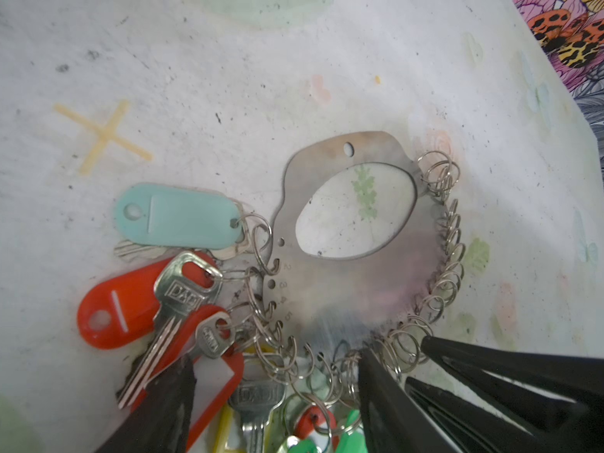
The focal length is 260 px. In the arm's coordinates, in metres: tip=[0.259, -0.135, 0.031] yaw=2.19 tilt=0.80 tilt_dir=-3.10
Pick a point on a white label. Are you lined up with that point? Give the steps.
White label: pixel (212, 385)
Spot straight below the gripper: (250, 358)
Error right in the image ≈ -0.018 m
Error up in the image ≈ -0.006 m
Image right, in the arm's axes = (cos(yaw), sin(yaw)) = (cos(2.19), sin(2.19)) = (-0.580, 0.814)
Image up, in the arm's axes = (-sin(yaw), cos(yaw)) = (-0.814, -0.580)
Move = error right × image right + error up × image up = -0.018 × (-0.580, 0.814) + (-0.006) × (-0.814, -0.580) = (0.015, -0.011) m
New position = tip + move = (0.259, -0.135) + (0.015, -0.011) = (0.274, -0.146) m
Length of the move = √(0.015² + (-0.011)²) = 0.019 m
Lined up (within 0.02 m)? 0.019 < 0.02, so yes
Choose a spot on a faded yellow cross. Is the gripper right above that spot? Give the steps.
Faded yellow cross: pixel (103, 136)
Spot straight below the gripper: (250, 358)
Error right in the image ≈ -0.061 m
Error up in the image ≈ 0.082 m
Image right, in the arm's axes = (cos(yaw), sin(yaw)) = (cos(2.19), sin(2.19)) = (-0.580, 0.814)
Image up, in the arm's axes = (-sin(yaw), cos(yaw)) = (-0.814, -0.580)
Move = error right × image right + error up × image up = -0.061 × (-0.580, 0.814) + 0.082 × (-0.814, -0.580) = (-0.031, -0.097) m
New position = tip + move = (0.259, -0.135) + (-0.031, -0.097) = (0.228, -0.232) m
Length of the move = √((-0.031)² + (-0.097)²) = 0.102 m
Lined up (within 0.02 m)? 0.102 ≥ 0.02, so no
